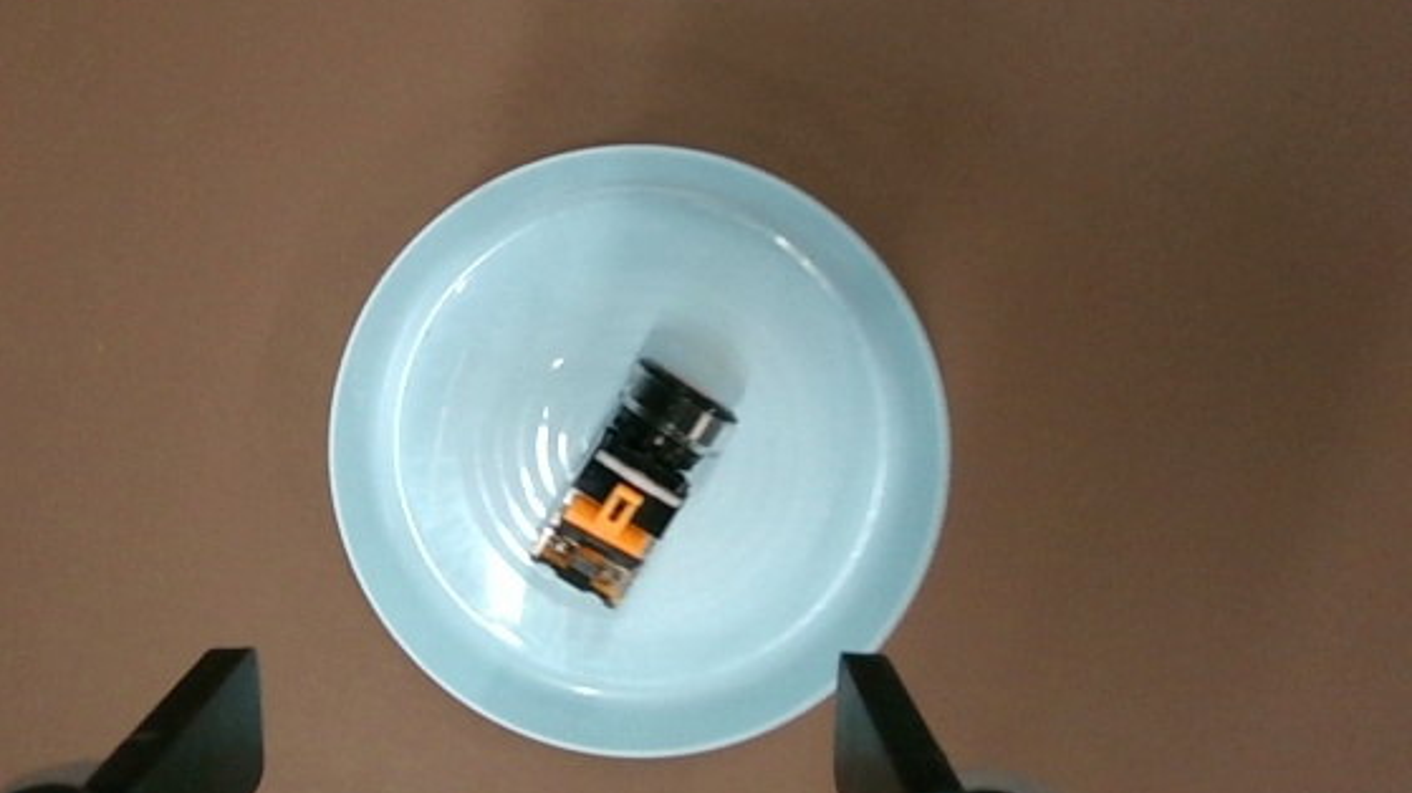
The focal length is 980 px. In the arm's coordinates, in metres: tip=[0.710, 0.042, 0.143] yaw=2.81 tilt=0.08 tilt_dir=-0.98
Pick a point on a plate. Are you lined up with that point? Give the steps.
Plate: at (428, 579)
Where the gripper would land: (600, 541)
Error right in the image ~ -0.056 m
Error up in the image ~ -0.018 m
Image right, in the arm's axes = (cos(yaw), sin(yaw)) = (cos(2.81), sin(2.81)) = (-0.946, 0.326)
Image up, in the arm's axes = (-sin(yaw), cos(yaw)) = (-0.326, -0.946)
Move = error right * image right + error up * image up = -0.056 * (-0.946, 0.326) + (-0.018) * (-0.326, -0.946) = (0.059, -0.001) m
Target = tip + move = (0.710, 0.042) + (0.059, -0.001) = (0.769, 0.041) m
Distance to move = sqrt(0.059**2 + (-0.001)**2) = 0.059 m
Lined up (within 0.02 m)? 0.059 >= 0.02, so no
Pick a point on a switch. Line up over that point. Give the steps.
Switch: at (637, 483)
Where the gripper would land: (600, 541)
Error right in the image ~ 0.011 m
Error up in the image ~ 0.017 m
Image right, in the arm's axes = (cos(yaw), sin(yaw)) = (cos(2.81), sin(2.81)) = (-0.946, 0.326)
Image up, in the arm's axes = (-sin(yaw), cos(yaw)) = (-0.326, -0.946)
Move = error right * image right + error up * image up = 0.011 * (-0.946, 0.326) + 0.017 * (-0.326, -0.946) = (-0.016, -0.012) m
Target = tip + move = (0.710, 0.042) + (-0.016, -0.012) = (0.694, 0.030) m
Distance to move = sqrt((-0.016)**2 + (-0.012)**2) = 0.02000 m
Lined up before moving (within 0.02 m)? 0.02000 >= 0.02, so no
